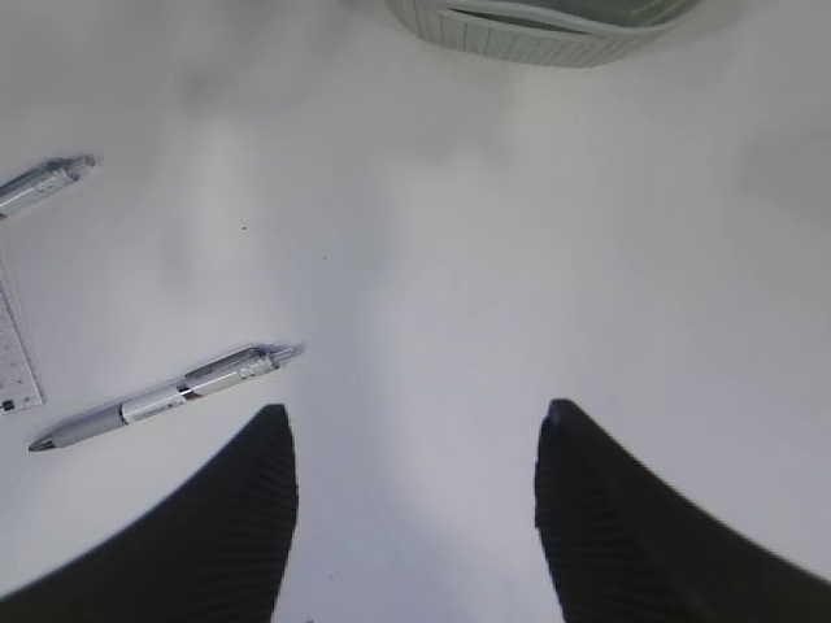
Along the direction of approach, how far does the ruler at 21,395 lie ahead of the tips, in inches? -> 7.8 inches
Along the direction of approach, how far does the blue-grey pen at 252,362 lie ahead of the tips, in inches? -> 7.6 inches
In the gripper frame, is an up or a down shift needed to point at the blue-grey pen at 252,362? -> down
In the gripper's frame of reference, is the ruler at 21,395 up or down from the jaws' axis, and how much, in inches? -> down 4.9 inches
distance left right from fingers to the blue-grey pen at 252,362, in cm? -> left 8.1 centimetres
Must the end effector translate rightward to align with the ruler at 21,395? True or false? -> false
